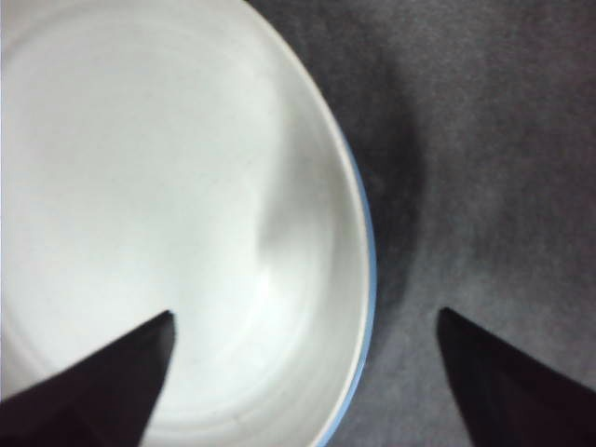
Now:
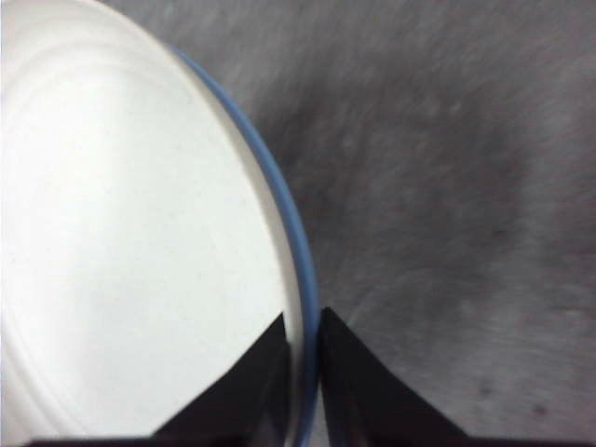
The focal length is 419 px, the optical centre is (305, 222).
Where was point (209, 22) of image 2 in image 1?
out of view
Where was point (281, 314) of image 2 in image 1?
moved
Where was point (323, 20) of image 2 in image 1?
out of view
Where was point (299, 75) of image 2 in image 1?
out of view
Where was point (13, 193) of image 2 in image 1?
out of view
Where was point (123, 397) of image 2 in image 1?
out of view
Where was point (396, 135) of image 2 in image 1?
out of view
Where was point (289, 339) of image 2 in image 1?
on the gripper
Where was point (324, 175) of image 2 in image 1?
out of view
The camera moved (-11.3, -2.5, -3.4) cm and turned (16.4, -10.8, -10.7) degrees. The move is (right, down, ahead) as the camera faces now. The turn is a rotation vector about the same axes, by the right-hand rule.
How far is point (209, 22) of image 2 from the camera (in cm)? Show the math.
Match in image 1: out of view, so can't triangulate
Estimated depth ≈ 37.8 cm
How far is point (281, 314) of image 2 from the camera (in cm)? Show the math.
Match in image 1: it moved, so can't triangulate
Estimated depth ≈ 11.5 cm
